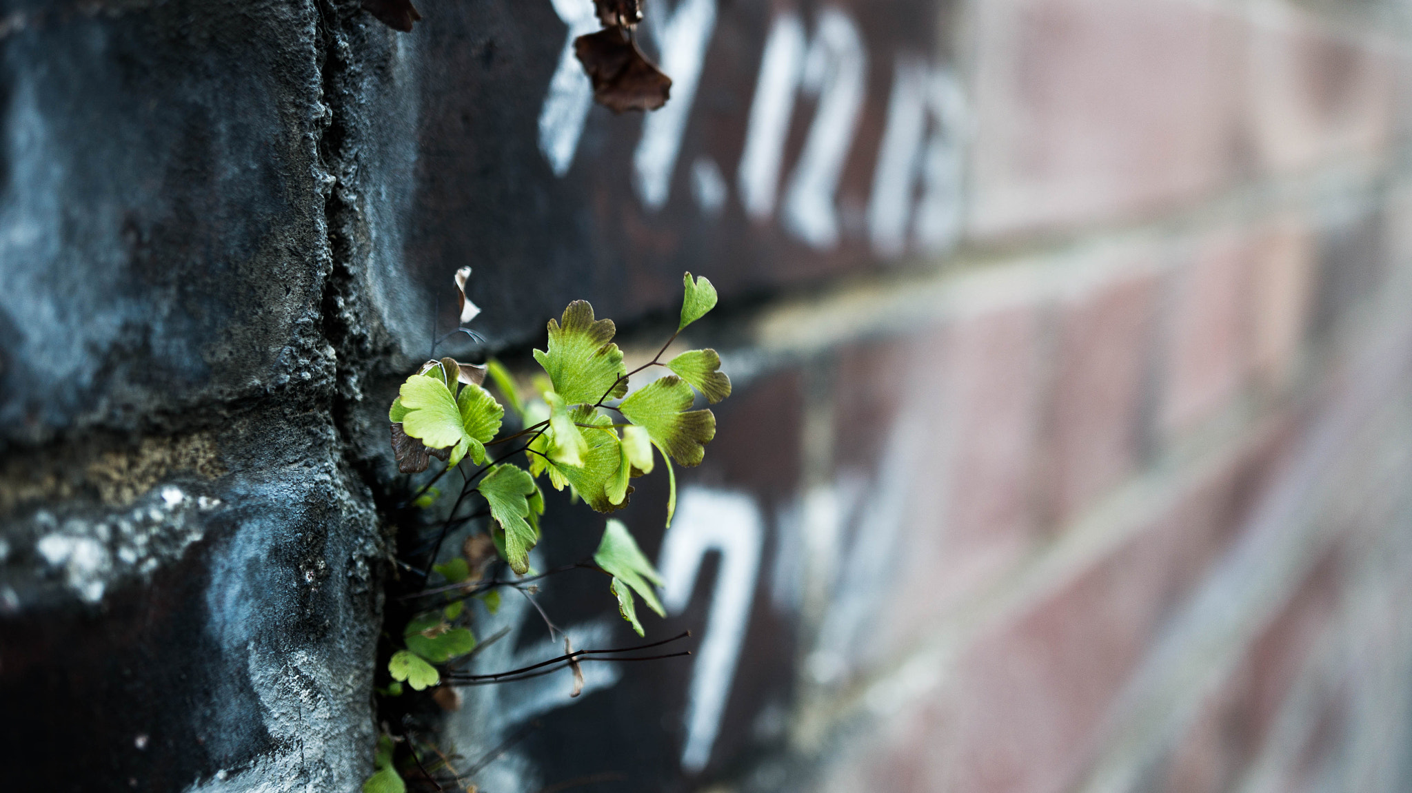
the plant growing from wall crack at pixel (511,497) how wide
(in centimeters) Around 5.8 cm across.
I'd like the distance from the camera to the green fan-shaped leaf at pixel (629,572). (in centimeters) Approximately 22.5 cm.
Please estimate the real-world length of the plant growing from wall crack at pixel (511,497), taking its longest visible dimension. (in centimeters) I'd put the plant growing from wall crack at pixel (511,497) at 9.6 cm.
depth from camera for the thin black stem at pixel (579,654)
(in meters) Roughly 0.217 m from the viewpoint.
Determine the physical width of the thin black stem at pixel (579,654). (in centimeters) I'd estimate 0.1 cm.
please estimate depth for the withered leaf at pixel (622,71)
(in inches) Its depth is about 9.5 in.
